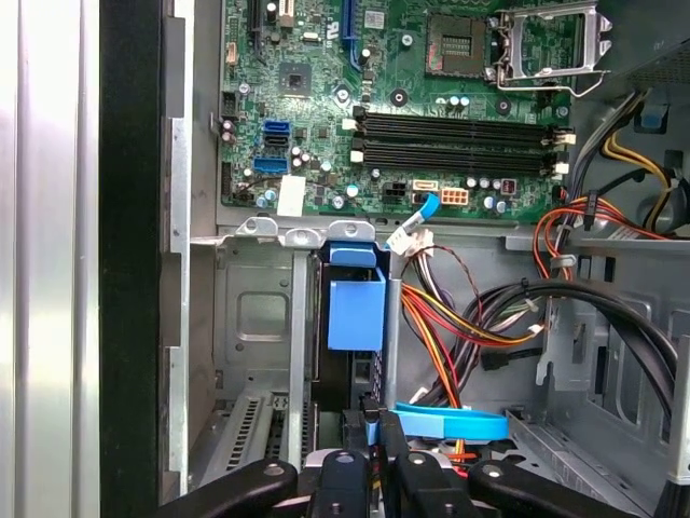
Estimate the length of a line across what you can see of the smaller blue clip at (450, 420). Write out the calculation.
Real size ~ 1.1 cm
Edges: (449, 438), (452, 408)
Size in pixels = sqrt((452 - 449)**2 + (438 - 408)**2) = 30 px
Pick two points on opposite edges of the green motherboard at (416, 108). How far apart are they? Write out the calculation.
Real size ~ 24.0 cm
Edges: (221, 106), (568, 111)
Size in pixels = sqrt((568 - 221)**2 + (111 - 106)**2) = 347 px
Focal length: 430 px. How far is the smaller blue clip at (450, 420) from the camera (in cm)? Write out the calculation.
Distance from the camera = focal length * real size / size in pixels = 430 * 1.1 / 30 = 15.8 cm
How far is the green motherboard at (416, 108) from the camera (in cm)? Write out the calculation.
Distance from the camera = focal length * real size / size in pixels = 430 * 24.0 / 347 = 29.7 cm
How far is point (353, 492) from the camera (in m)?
0.095
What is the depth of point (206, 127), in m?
0.258
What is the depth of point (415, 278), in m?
0.308
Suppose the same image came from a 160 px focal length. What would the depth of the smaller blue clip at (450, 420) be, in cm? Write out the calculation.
Distance from the camera = focal length * real size / size in pixels = 160 * 1.1 / 30 = 5.9 cm
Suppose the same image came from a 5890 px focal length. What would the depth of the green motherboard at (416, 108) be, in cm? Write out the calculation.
Distance from the camera = focal length * real size / size in pixels = 5890 * 24.0 / 347 = 407.4 cm
